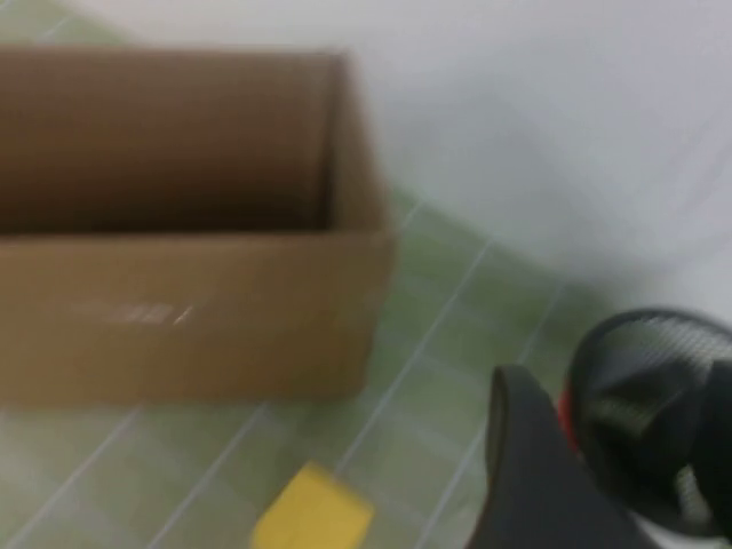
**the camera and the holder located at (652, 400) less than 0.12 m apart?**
no

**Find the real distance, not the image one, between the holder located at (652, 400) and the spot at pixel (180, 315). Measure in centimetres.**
about 18.2 cm

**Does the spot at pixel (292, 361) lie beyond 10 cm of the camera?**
yes

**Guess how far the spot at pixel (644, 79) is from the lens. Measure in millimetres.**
about 291 mm

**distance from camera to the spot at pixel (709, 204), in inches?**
about 12.3 in

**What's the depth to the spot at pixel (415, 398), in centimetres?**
about 34.1 cm

